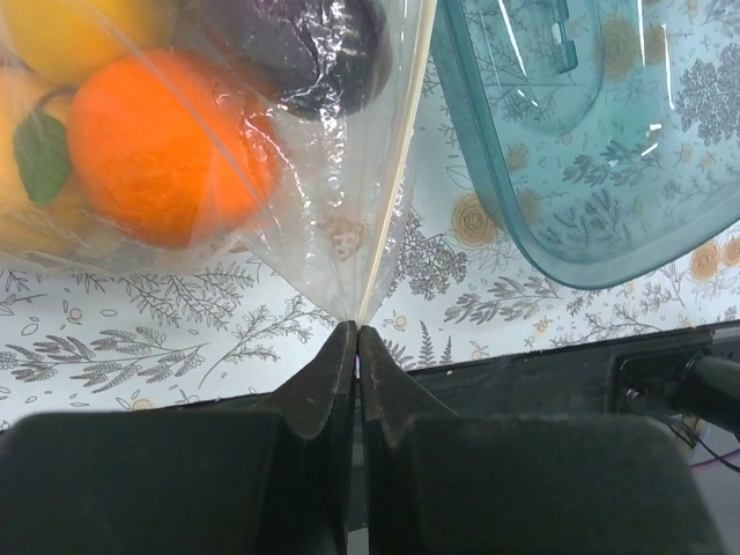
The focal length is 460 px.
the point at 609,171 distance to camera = 0.36 m
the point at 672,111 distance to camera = 0.37 m
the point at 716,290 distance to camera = 0.44 m
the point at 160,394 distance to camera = 0.27 m
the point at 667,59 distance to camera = 0.36 m
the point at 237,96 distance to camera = 0.21 m
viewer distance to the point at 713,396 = 0.40 m
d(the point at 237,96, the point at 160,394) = 0.18 m
